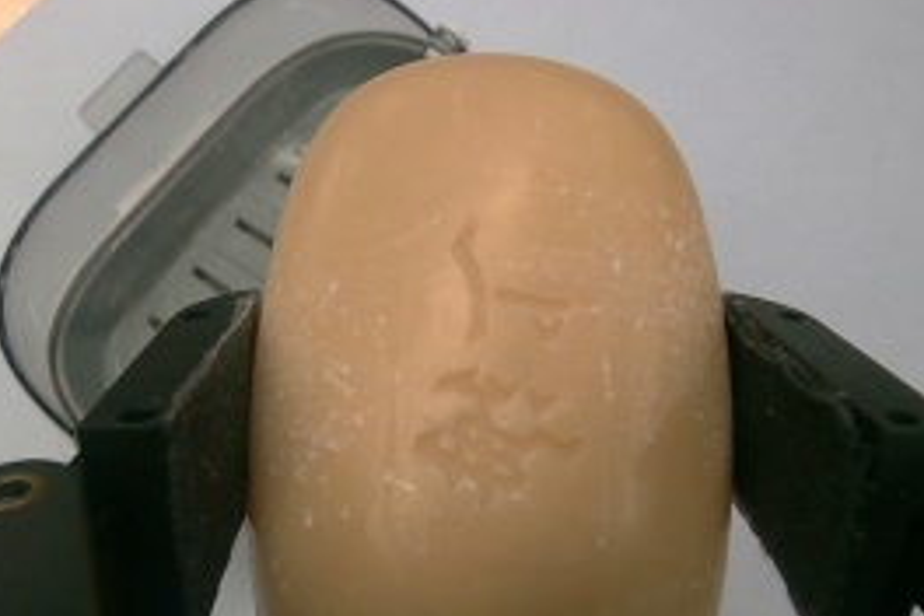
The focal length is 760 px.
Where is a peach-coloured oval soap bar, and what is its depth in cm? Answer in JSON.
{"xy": [491, 397], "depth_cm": 7.6}
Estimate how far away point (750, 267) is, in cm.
21.3
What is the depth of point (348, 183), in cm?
8.8
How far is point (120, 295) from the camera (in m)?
0.187
